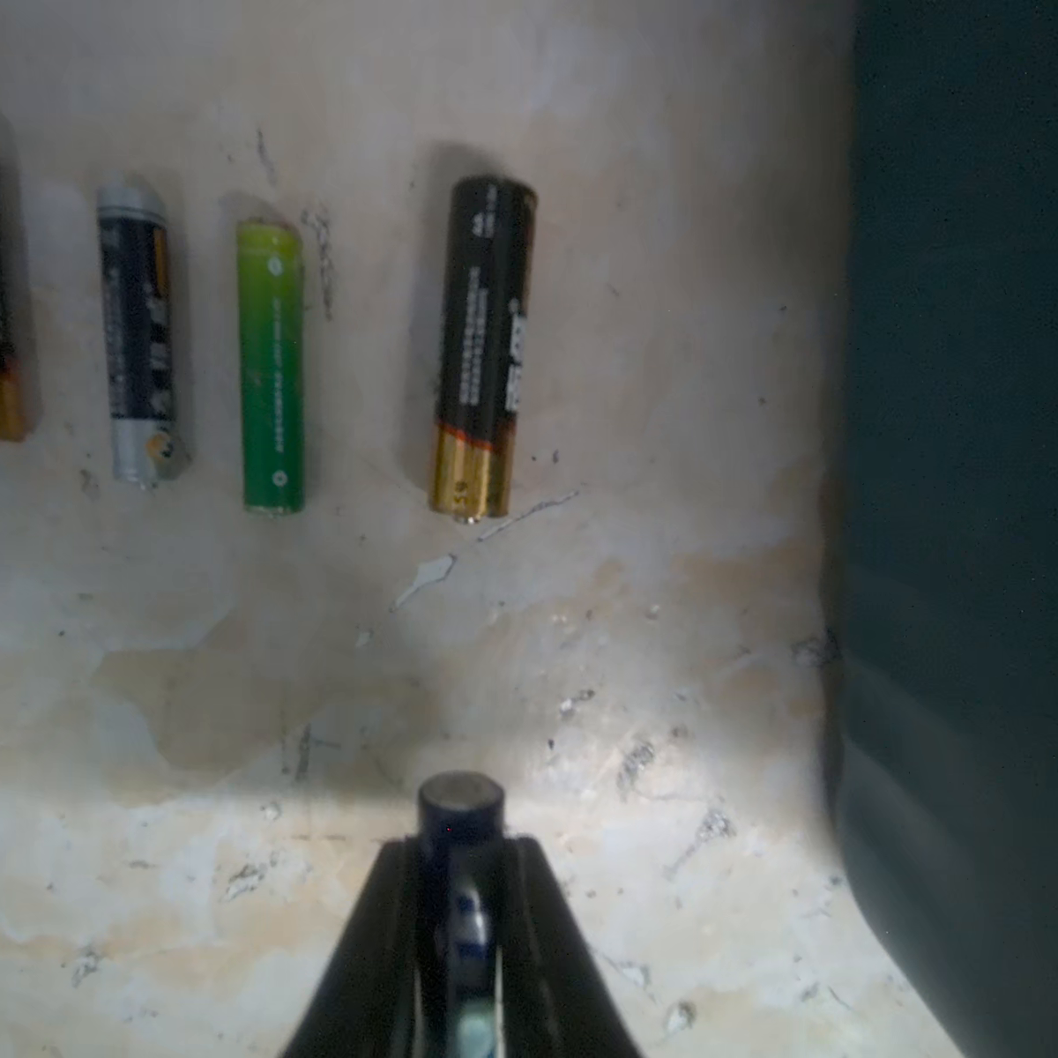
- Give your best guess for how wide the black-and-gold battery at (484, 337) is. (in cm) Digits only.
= 1.3
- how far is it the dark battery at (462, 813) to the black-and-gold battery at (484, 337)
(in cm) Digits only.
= 6.6
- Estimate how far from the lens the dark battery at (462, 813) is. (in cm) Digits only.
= 8.3
